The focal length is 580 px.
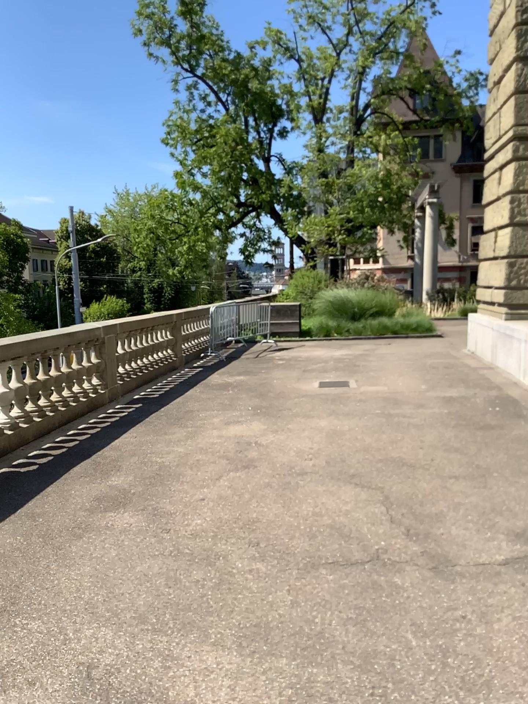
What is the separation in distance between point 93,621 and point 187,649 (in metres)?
0.54

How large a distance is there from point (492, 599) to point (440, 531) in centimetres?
77

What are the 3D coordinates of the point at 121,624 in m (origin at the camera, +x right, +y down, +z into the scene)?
(-0.65, 1.29, 2.69)

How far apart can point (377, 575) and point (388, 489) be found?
1.20 m

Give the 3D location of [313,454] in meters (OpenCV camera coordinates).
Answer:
(0.43, 0.94, 4.99)

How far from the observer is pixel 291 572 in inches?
121

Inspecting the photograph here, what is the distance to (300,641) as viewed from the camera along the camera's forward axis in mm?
2480

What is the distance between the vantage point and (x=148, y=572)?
317 centimetres

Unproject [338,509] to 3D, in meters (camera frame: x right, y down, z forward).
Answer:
(0.50, 1.09, 3.88)

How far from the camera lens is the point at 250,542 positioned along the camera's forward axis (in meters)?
3.46

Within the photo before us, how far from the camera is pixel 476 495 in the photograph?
4.02 meters

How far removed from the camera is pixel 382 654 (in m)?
2.36

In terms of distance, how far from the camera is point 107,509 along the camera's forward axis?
4133mm

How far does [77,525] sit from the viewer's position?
152 inches

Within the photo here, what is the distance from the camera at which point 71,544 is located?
357cm
